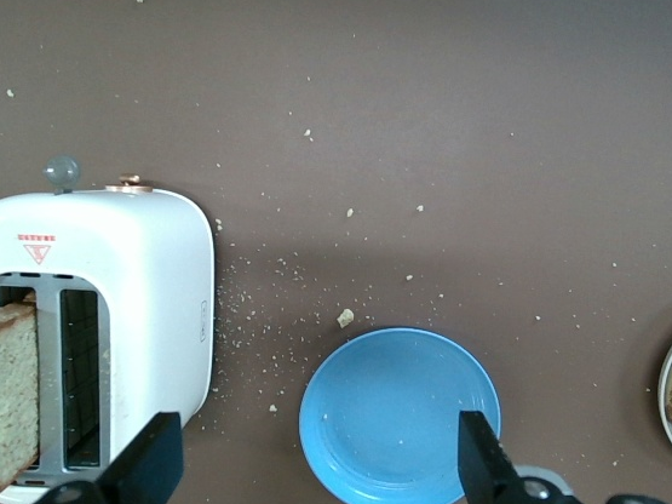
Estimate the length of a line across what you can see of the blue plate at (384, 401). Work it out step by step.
Real span ≈ 19.7 cm
Opposite edges: (347, 503), (446, 338)
Span in the image = √((446 − 347)² + (503 − 338)²) = 192 px
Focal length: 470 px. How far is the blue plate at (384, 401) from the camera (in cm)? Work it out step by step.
Distance = focal length × real span ÷ span in the image = 470 × 19.7 ÷ 192 = 48.2 cm
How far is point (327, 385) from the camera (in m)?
0.47
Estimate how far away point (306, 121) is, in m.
0.45
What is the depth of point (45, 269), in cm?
30.1
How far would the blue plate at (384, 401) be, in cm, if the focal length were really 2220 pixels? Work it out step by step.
Distance = focal length × real span ÷ span in the image = 2220 × 19.7 ÷ 192 = 227.8 cm
